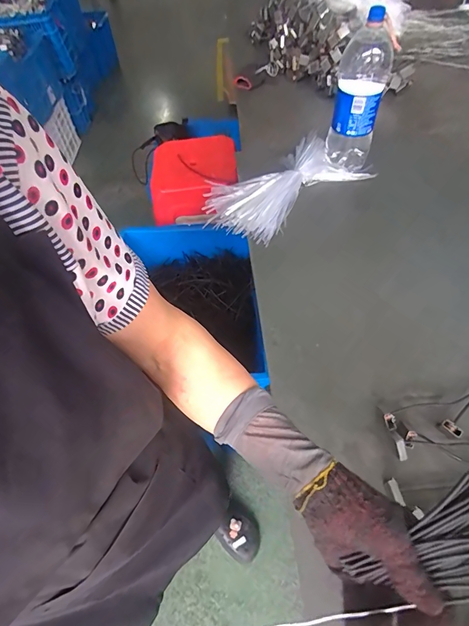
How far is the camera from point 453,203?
3.025 feet

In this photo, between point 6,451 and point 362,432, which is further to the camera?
point 362,432

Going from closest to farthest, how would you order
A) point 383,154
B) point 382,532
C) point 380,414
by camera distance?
point 382,532, point 380,414, point 383,154

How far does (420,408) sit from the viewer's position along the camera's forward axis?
1.860 ft

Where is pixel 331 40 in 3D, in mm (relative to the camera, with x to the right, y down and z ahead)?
(296, -829, 1130)

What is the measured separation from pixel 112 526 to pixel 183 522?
0.891ft

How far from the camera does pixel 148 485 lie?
39.3 cm

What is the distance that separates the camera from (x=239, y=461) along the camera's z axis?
1295mm

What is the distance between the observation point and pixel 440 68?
4.268 feet

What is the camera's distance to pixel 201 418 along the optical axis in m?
0.40

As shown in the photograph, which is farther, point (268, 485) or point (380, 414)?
point (268, 485)

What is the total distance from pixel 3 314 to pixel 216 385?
24.0 centimetres

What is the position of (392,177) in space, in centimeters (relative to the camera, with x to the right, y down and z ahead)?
(44.7, -38.2, 105.1)

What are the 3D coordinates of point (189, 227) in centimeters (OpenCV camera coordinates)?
(-14.5, -27.2, 118.6)

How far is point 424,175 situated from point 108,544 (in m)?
1.07

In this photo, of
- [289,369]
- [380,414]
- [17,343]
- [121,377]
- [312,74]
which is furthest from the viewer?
[312,74]

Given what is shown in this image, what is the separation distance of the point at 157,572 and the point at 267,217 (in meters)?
0.70

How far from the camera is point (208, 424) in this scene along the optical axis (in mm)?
405

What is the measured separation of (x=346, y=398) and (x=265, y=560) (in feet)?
2.55

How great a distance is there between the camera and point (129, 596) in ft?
1.93

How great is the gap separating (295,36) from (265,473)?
1392 millimetres

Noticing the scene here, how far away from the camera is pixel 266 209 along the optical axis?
0.82 m

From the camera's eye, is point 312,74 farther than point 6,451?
Yes
